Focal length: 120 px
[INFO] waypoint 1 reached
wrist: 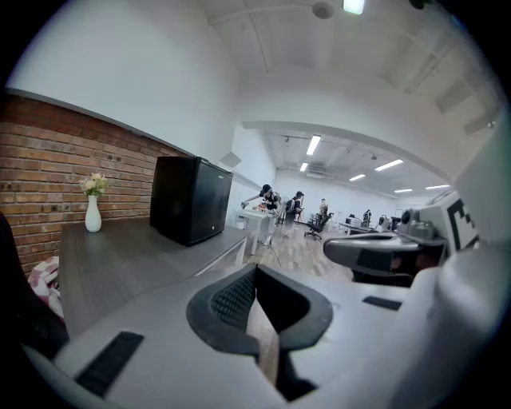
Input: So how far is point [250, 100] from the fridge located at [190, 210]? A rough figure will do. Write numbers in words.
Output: One hundred ninety-six centimetres.
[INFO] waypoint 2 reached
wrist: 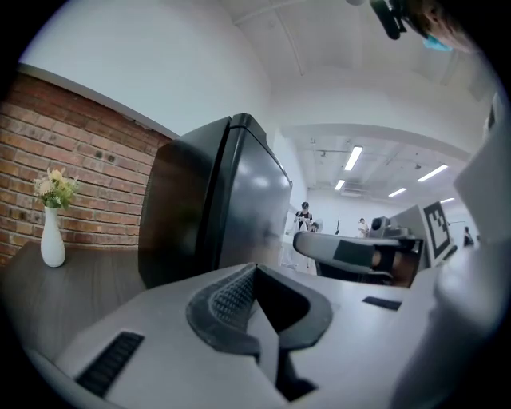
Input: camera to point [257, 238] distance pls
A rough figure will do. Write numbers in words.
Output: Twenty-six centimetres.
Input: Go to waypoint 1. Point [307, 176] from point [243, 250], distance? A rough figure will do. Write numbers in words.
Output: Five hundred four centimetres.
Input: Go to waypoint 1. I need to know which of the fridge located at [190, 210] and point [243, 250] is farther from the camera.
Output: Point [243, 250].
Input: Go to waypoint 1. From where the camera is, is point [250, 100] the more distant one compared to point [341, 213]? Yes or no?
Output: No.
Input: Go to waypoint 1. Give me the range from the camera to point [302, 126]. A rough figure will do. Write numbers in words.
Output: One hundred forty-eight centimetres.
